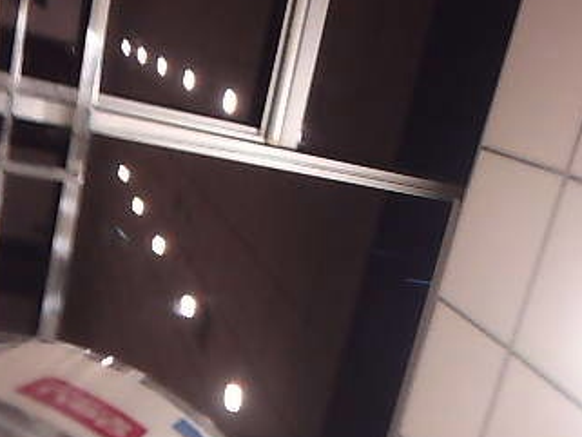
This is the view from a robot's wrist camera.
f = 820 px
> What is the depth value of the spot at <378, 385>?
about 11.1 ft
> Let me know the depth of the spot at <35, 203>.
about 9.4 ft
> How far is the spot at <69, 178> from me, looking through this camera?
about 9.4 ft
> Check whether the distance from the camera to the spot at <64, 20> exceeds 20 ft.
no
> What's the spatial distance between the spot at <378, 385> and the spot at <408, 4>?
about 5.0 ft
> how far away is the spot at <191, 287> from the camera in this shot
about 10.2 ft
> Measure the straight-line distance from the spot at <64, 20> to the spot at <191, 287>.
about 3.3 ft
